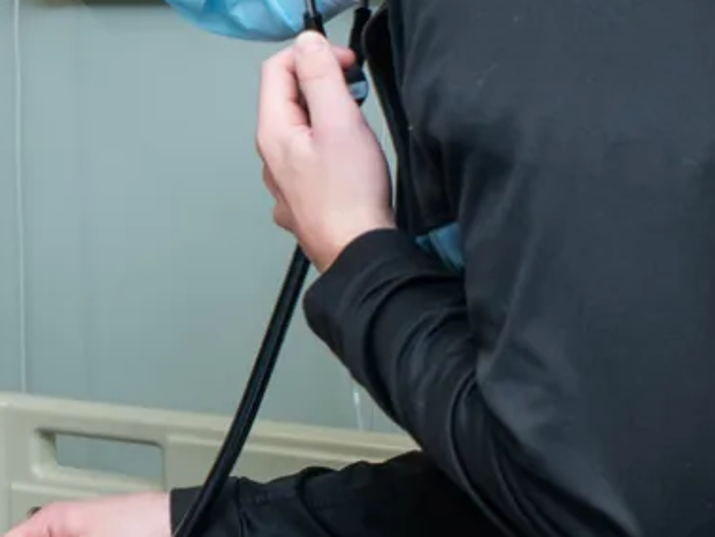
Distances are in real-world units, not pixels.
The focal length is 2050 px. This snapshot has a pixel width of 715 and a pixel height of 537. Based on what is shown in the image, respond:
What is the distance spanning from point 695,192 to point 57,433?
3.47 feet

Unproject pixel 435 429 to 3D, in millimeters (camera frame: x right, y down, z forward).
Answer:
(29, 63, 814)

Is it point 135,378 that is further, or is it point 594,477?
point 135,378

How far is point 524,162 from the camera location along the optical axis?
2.52 feet

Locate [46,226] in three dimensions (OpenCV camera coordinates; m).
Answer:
(-0.30, -0.04, 1.98)

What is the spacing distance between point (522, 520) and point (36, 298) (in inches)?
49.1

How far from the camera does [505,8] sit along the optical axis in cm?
79

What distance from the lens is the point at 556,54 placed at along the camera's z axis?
2.54 ft

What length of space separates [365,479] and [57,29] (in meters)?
0.86

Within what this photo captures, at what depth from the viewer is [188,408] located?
6.40 ft

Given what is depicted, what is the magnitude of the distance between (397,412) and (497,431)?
2.9 inches

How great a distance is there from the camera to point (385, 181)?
93 cm

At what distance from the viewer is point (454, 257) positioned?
0.97m

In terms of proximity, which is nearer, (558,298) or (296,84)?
(558,298)

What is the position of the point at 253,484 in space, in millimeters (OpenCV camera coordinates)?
(-63, 130, 1237)

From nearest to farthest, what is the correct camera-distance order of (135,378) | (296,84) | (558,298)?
(558,298) < (296,84) < (135,378)

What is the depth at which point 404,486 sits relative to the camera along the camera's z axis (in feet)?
3.92

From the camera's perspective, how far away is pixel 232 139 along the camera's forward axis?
1.90 m

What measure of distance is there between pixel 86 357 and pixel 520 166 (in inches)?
49.7

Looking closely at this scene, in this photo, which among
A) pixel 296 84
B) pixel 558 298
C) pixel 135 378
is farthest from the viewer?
pixel 135 378

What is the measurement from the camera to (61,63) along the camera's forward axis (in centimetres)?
195

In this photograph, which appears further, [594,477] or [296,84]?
[296,84]

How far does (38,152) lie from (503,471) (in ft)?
4.07
